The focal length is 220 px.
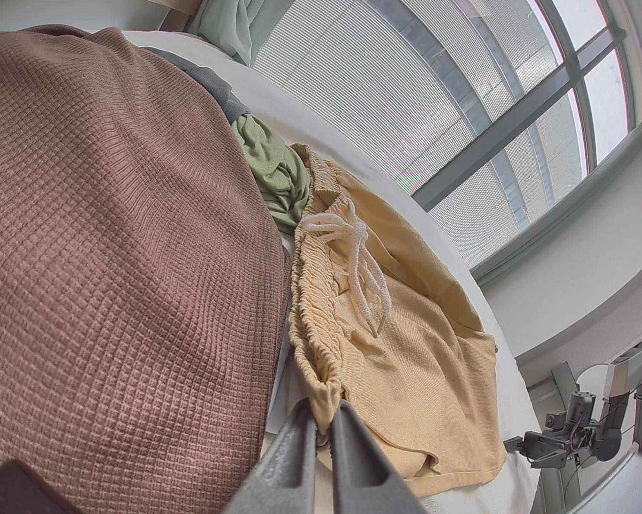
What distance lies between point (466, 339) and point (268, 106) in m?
0.575

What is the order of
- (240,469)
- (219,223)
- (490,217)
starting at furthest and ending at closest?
(490,217)
(219,223)
(240,469)

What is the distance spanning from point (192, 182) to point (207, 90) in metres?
0.119

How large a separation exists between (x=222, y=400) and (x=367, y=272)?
13.7 cm

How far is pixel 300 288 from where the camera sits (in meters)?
0.115

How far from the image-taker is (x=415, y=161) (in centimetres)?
125.5

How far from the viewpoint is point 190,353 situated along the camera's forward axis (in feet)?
0.193

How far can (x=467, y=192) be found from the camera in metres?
1.340

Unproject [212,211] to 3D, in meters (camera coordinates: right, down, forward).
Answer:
(-0.055, -0.024, 0.106)

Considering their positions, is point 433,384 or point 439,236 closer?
point 433,384

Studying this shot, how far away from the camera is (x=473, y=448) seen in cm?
15.8

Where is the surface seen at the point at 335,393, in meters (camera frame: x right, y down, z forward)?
(0.005, 0.045, 0.065)

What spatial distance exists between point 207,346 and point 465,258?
2058 mm

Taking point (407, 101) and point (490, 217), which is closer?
point (407, 101)

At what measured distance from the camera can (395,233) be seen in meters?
0.232

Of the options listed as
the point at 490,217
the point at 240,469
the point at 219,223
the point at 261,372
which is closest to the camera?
the point at 240,469

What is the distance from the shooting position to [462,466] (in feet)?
0.428

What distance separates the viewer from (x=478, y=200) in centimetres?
137.3

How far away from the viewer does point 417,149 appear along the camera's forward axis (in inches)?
47.23

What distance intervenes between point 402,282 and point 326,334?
178mm

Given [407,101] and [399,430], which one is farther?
[407,101]

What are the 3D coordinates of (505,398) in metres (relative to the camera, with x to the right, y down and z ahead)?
(0.420, 0.302, 0.348)

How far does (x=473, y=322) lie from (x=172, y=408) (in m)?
0.397
